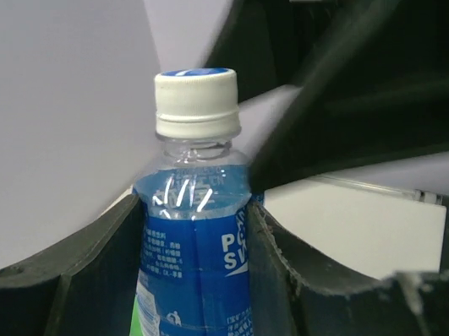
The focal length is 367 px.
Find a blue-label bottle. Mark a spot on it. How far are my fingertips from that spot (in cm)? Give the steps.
Where the fingertips would meet: at (193, 204), depth: about 14.9 cm
Blue-label bottle: at (197, 287), depth: about 12.5 cm
Ahead = object depth - fingertip depth = 12.5 - 14.9 = -2.4 cm
Right of the fingertips: about 0.2 cm
Down from the fingertips: about 2.5 cm
Total distance = sqrt(ahead^2 + right^2 + down^2) = sqrt((-2.4)^2 + 0.2^2 + 2.5^2) = 3.5 cm
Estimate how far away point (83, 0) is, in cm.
75.2
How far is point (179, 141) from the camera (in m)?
0.127
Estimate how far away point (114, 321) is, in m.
0.101
